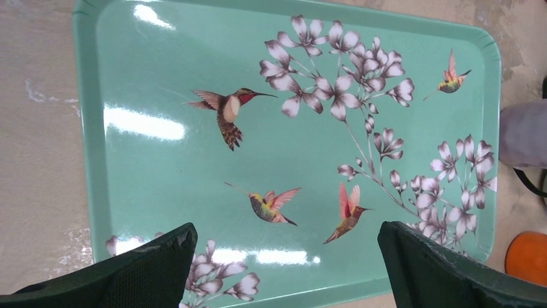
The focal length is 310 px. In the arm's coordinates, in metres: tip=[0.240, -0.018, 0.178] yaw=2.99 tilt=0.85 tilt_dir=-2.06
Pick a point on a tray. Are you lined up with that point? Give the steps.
Tray: pixel (341, 141)
Going straight down, the gripper lands at: (243, 194)
Offset right in the image ≈ 0.103 m
Offset up in the image ≈ 0.054 m
Image right, in the arm's axes = (cos(yaw), sin(yaw)) = (cos(2.99), sin(2.99)) = (-0.989, 0.151)
Image up, in the arm's axes = (-sin(yaw), cos(yaw)) = (-0.151, -0.989)
Move = offset right × image right + offset up × image up = 0.103 × (-0.989, 0.151) + 0.054 × (-0.151, -0.989) = (-0.110, -0.038) m
Target = tip + move = (0.240, -0.018) + (-0.110, -0.038) = (0.130, -0.056) m
Length of the move = √((-0.110)² + (-0.038)²) = 0.116 m
Lined up (within 0.02 m)? 0.116 ≥ 0.02, so no
